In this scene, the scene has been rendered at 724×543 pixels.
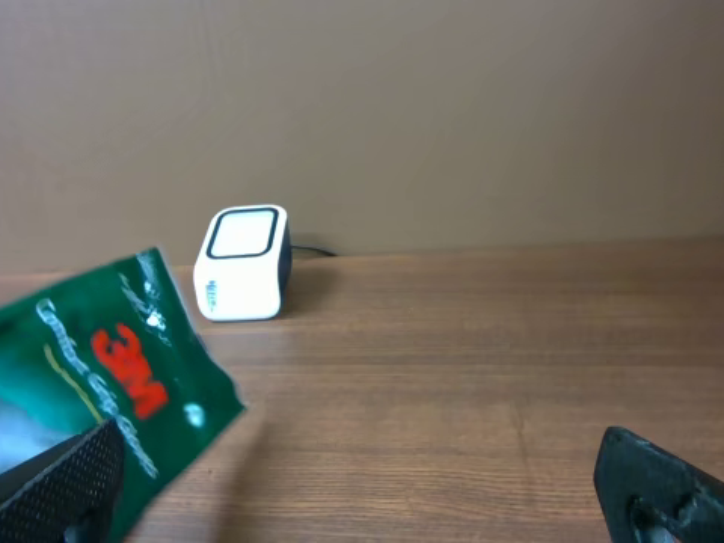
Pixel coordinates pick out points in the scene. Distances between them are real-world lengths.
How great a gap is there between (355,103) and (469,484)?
16.62 inches

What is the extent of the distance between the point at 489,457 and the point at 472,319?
17.5 centimetres

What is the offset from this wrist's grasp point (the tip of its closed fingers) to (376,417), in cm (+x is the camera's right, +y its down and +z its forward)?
(1.1, 7.5, 27.3)

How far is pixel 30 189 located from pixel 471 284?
581mm

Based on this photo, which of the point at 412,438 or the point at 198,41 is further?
the point at 198,41

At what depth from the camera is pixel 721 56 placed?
1.673ft

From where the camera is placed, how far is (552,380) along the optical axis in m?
0.386

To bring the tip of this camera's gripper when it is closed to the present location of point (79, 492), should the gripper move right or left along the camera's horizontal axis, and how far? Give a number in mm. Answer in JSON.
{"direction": "left", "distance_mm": 46}

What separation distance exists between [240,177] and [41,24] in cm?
27.5

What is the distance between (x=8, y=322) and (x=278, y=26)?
429 millimetres

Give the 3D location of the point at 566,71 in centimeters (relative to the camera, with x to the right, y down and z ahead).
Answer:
(22.3, -21.8, 52.9)

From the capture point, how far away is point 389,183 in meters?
0.601

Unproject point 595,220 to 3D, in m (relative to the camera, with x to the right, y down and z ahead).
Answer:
(0.288, -0.062, 0.602)

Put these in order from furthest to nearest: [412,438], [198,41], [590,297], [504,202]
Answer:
1. [504,202]
2. [198,41]
3. [590,297]
4. [412,438]

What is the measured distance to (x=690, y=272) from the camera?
52.2 cm

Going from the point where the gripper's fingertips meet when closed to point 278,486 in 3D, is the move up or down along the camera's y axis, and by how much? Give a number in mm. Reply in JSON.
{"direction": "down", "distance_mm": 105}

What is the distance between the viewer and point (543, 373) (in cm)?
39.5

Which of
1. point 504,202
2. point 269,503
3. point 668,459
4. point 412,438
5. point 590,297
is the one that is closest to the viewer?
point 668,459

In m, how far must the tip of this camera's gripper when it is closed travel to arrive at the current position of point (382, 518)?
0.225

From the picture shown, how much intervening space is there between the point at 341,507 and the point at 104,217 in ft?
1.741

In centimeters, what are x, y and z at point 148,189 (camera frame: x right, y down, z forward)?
(-27.5, -10.6, 62.8)

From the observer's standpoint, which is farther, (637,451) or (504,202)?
(504,202)

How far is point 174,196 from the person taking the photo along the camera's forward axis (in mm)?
631

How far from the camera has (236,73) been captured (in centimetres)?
55.7

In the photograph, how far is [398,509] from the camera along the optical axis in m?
0.294

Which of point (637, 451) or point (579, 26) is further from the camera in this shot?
point (579, 26)

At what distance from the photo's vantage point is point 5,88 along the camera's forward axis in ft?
1.917
